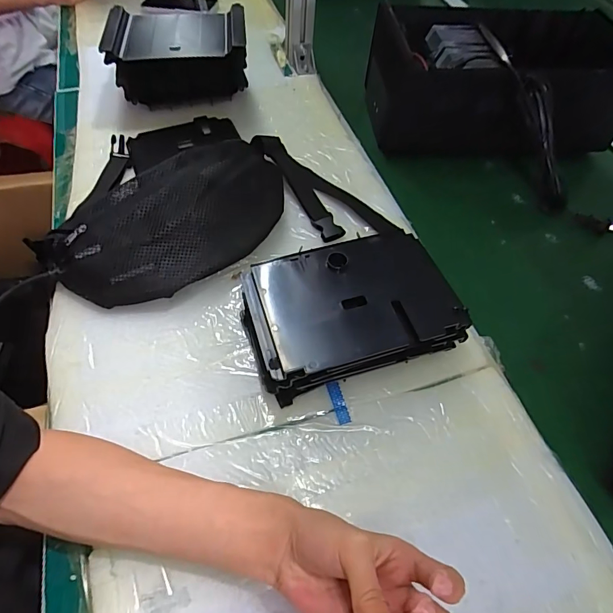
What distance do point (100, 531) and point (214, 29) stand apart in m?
0.604

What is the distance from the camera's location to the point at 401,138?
0.619 meters

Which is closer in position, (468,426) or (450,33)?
(468,426)

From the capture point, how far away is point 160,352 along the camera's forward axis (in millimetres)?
418

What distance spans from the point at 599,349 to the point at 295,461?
0.358 metres

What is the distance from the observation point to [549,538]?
33.3cm

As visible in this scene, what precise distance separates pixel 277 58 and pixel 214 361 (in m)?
0.622

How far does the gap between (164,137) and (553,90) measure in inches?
21.38

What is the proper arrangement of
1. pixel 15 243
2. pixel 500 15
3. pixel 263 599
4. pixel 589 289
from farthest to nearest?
pixel 15 243, pixel 500 15, pixel 589 289, pixel 263 599

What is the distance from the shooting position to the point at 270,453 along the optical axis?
0.363 metres

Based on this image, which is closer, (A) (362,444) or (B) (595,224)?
(A) (362,444)

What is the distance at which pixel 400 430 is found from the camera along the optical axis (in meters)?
0.379

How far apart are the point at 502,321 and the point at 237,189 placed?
33.8 cm

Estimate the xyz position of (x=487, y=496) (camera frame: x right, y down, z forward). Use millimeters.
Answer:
(154, 162, 350)

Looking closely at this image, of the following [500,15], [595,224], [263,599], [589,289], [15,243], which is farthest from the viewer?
[15,243]

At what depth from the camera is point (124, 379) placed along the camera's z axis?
15.80 inches

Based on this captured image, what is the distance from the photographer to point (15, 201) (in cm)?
105.8

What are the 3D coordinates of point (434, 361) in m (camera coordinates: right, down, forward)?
(0.130, 0.056, 0.417)

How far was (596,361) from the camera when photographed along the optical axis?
446 millimetres

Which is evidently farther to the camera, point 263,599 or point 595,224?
point 595,224

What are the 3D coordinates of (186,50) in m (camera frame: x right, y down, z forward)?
(-0.158, -0.337, 0.539)

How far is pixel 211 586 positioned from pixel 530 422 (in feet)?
1.017

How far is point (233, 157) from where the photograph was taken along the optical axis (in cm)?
48.6
